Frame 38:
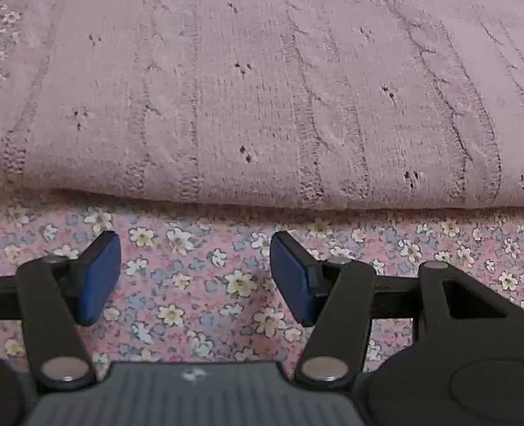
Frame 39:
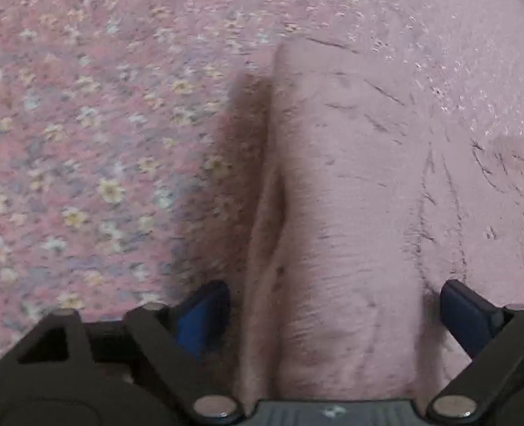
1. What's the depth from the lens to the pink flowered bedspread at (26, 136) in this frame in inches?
Roughly 5.5 inches.
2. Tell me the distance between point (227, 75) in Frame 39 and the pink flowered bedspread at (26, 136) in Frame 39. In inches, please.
Straight line: 4.3 inches.
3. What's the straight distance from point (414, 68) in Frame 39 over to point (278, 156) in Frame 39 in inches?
That's roughly 9.5 inches.
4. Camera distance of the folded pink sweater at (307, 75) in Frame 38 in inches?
Close to 8.8 inches.
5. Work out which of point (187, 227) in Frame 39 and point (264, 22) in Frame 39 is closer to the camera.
I'd say point (187, 227) in Frame 39.
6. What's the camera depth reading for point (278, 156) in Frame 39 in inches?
Close to 5.9 inches.
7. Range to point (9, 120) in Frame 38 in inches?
It's roughly 6.2 inches from the lens.
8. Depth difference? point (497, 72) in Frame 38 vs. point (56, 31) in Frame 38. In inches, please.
Looks like 3.0 inches.
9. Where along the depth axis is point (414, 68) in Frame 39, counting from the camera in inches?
Depth: 13.0 inches.
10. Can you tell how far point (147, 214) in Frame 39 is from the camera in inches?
About 6.0 inches.
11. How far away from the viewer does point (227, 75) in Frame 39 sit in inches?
Its depth is about 8.2 inches.
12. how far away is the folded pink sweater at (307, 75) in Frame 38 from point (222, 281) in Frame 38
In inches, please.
Somewhere around 4.5 inches.
